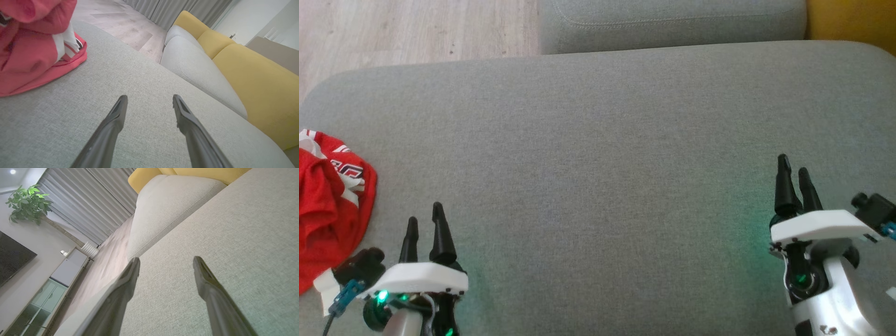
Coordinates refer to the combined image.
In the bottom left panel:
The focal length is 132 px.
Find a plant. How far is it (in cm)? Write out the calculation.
Pixel: (28, 203)
Edge pixels: (28, 187), (28, 220)
Size in the image = 220 - 187 = 33 px
Physical size ≈ 66.2 cm
Depth = focal length · physical size / size in the image = 132 · 66.2 / 33 = 264.8 cm
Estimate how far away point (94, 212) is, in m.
3.522
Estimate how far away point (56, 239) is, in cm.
290.6
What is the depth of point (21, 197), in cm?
243.8
